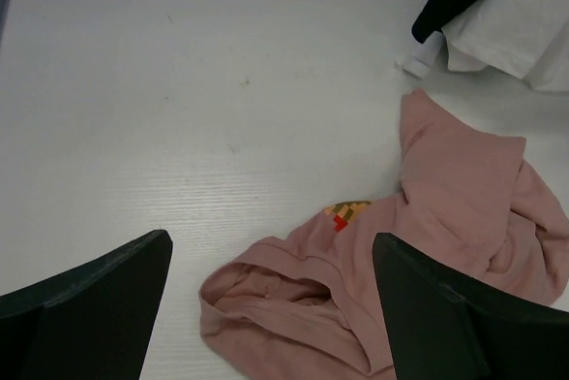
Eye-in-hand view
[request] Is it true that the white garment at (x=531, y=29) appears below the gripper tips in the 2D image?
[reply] No.
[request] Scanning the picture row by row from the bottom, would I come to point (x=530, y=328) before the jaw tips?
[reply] Yes.
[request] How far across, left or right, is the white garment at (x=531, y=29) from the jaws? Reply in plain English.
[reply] Best guess: 238 mm to the right.
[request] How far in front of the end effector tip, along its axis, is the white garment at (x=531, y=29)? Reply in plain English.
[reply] It's 265 mm.
